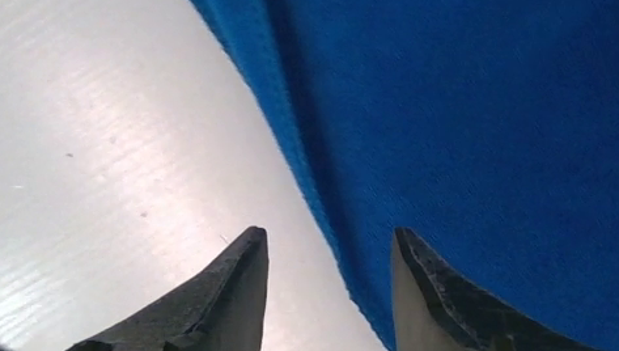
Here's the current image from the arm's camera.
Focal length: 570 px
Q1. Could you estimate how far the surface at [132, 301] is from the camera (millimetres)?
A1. I'd say 231 mm.

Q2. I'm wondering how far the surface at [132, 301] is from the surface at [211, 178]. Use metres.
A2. ~0.063 m

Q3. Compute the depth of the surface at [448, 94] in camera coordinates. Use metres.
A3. Approximately 0.188 m.

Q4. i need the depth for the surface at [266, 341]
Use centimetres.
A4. 22.3 cm or so.

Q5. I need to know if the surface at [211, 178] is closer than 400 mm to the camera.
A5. Yep.

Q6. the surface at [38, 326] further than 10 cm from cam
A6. Yep.

